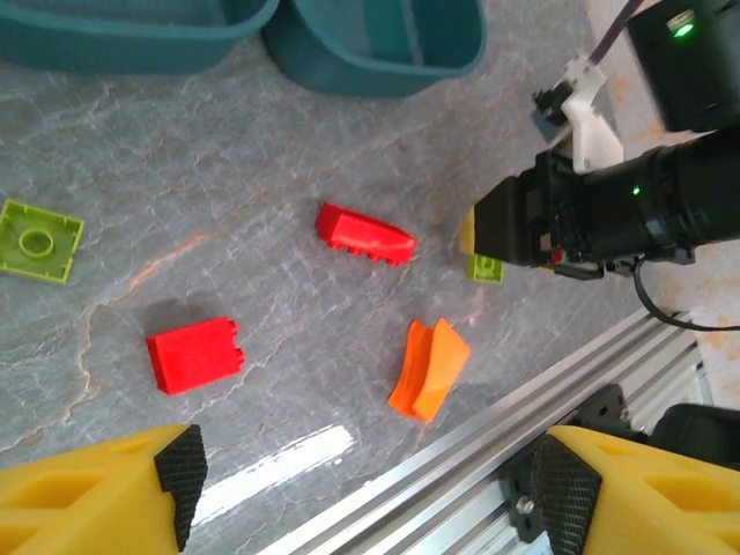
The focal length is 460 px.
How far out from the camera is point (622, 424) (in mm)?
474

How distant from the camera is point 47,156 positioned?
0.234 m

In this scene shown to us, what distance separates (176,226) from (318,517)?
0.671 ft

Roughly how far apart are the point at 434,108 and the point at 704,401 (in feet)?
1.782

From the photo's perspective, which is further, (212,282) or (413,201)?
(413,201)

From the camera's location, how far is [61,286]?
0.759 feet

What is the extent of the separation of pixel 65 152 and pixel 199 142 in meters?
0.071

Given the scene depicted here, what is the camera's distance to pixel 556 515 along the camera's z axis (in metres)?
0.085

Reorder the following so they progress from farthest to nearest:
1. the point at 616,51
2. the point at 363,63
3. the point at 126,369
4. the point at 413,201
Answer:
1. the point at 616,51
2. the point at 413,201
3. the point at 363,63
4. the point at 126,369

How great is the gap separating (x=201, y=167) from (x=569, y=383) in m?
0.391

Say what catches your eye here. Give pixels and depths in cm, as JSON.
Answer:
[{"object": "red oblong brick", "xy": [364, 231], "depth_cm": 29.7}, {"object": "green square", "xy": [37, 239], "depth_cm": 21.3}]

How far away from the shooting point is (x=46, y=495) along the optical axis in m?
0.069

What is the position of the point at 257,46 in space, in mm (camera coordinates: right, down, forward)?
(-73, -157, 306)

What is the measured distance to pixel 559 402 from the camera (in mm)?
439

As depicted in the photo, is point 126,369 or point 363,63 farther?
point 363,63

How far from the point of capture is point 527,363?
420 millimetres

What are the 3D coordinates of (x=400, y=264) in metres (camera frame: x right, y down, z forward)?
(0.028, -0.011, 0.352)

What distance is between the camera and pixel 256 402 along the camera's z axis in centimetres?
27.9
